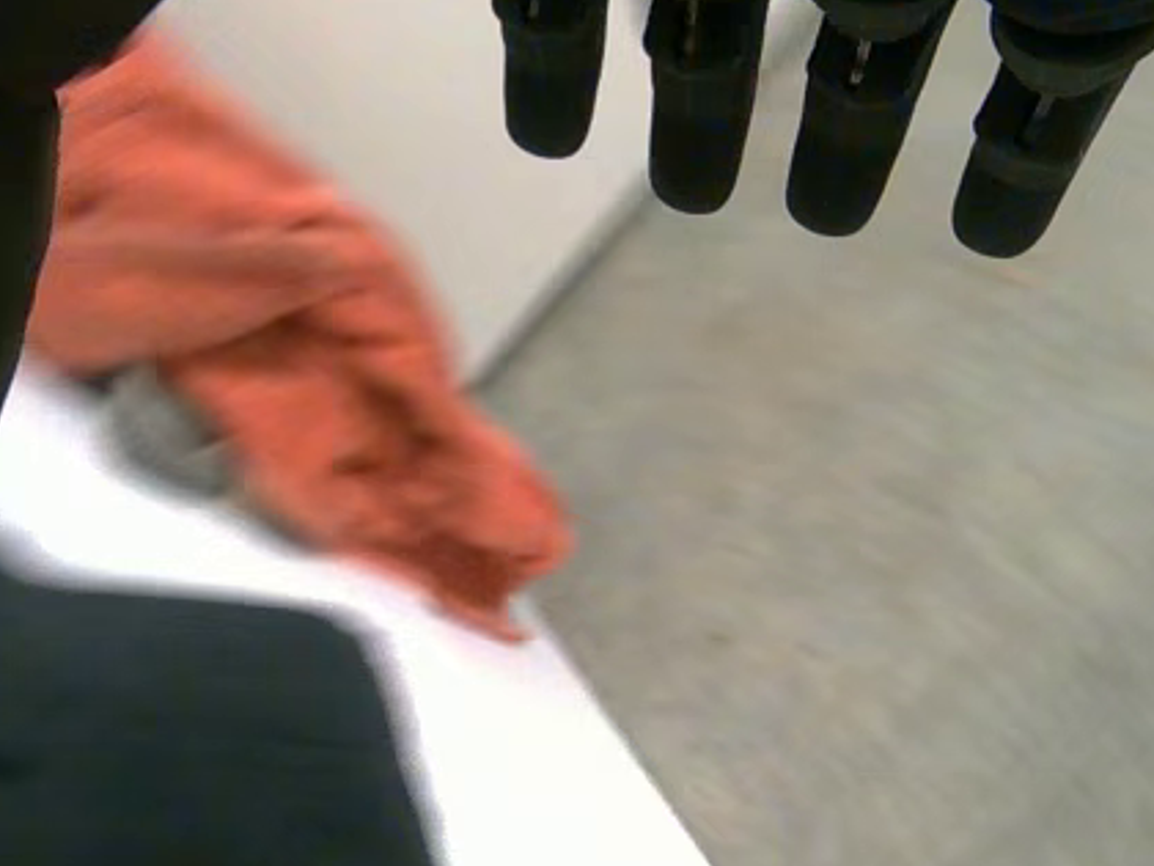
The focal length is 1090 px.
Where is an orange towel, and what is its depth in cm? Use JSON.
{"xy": [207, 259], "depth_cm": 51.2}
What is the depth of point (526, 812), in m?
0.563
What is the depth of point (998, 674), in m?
0.641
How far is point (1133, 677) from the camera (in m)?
0.596
